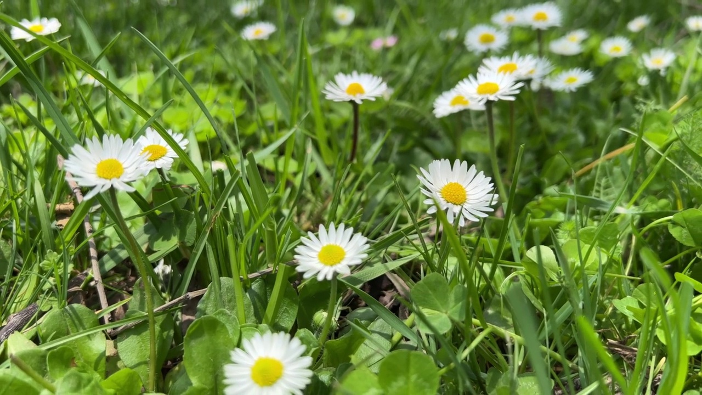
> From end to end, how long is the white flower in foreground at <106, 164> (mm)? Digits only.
22
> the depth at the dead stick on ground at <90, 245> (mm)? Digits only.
239
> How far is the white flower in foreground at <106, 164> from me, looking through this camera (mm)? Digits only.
188
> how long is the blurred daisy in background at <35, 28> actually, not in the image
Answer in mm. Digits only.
22
